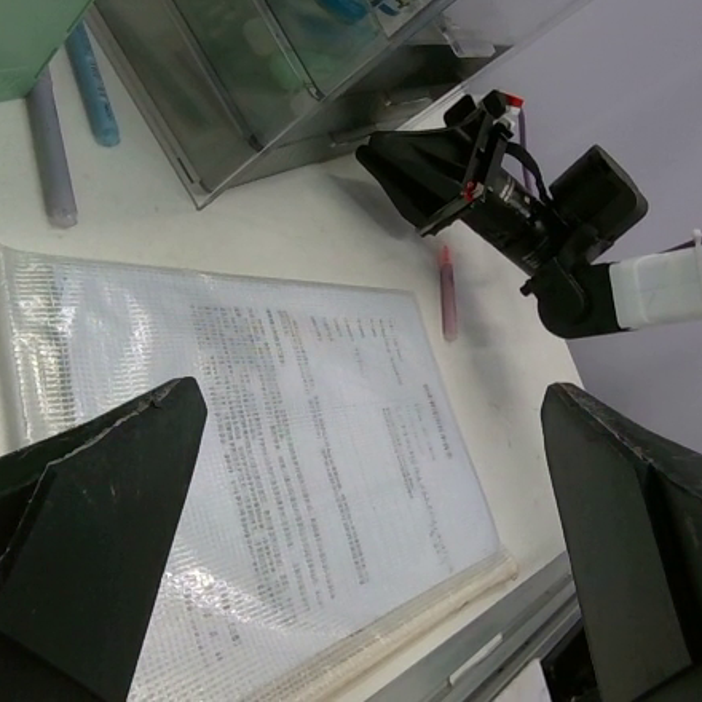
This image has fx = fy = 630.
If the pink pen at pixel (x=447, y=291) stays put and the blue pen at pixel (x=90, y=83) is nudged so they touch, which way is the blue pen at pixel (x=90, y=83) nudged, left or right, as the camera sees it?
right
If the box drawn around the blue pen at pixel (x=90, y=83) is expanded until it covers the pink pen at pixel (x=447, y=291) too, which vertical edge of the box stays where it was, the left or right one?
left
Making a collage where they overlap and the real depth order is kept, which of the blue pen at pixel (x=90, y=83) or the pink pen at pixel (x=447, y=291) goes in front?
the blue pen
